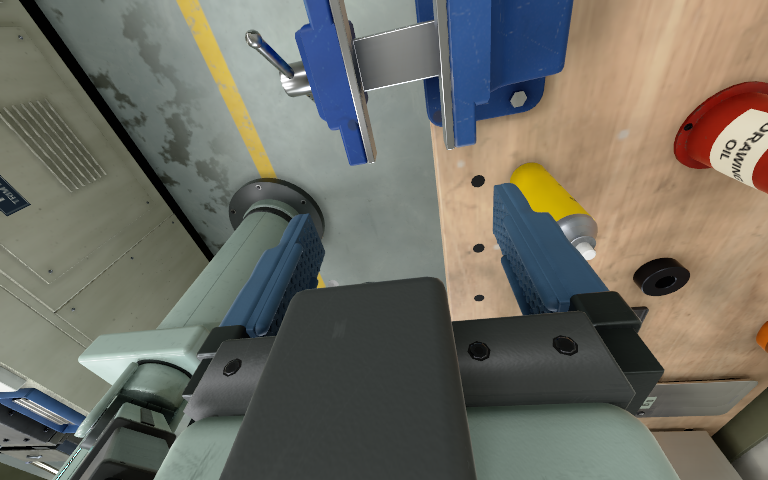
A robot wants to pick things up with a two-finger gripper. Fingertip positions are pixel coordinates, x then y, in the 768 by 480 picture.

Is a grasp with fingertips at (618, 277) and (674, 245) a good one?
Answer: No

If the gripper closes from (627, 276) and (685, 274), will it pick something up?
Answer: Yes

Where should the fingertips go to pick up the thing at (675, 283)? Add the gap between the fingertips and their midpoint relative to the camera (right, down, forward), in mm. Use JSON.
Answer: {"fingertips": [[629, 288], [686, 258]], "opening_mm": 87, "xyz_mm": [450, 56, 480]}

